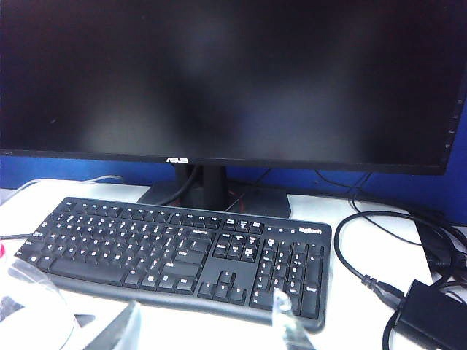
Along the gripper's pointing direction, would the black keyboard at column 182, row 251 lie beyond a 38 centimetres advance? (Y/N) N
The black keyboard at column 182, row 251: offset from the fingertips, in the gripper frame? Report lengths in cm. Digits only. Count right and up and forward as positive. (-7.0, -23.8, 25.9)
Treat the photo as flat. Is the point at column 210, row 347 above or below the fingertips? below
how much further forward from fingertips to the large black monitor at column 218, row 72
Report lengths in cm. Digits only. 29.3
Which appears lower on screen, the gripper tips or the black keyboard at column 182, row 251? the gripper tips
